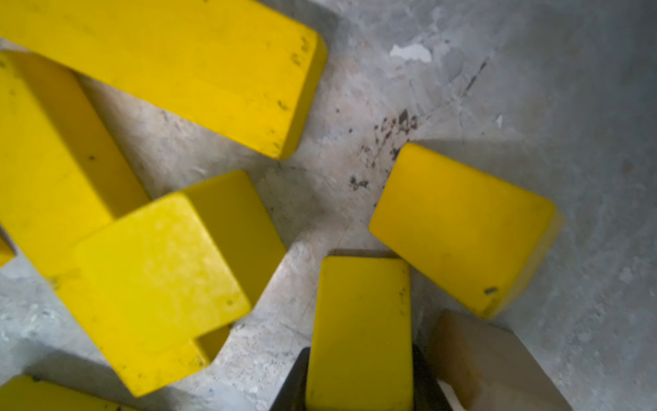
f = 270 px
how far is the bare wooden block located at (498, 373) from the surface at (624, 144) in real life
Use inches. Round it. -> It comes to 3 in.
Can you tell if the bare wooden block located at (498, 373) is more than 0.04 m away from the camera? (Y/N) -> Y
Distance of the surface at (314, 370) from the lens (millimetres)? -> I'd say 71 mm.
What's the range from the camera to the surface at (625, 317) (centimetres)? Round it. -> Somewhere near 9 cm.
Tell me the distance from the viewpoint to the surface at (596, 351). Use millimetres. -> I'd estimate 91 mm.
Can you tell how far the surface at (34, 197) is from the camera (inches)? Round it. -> The depth is 3 in.
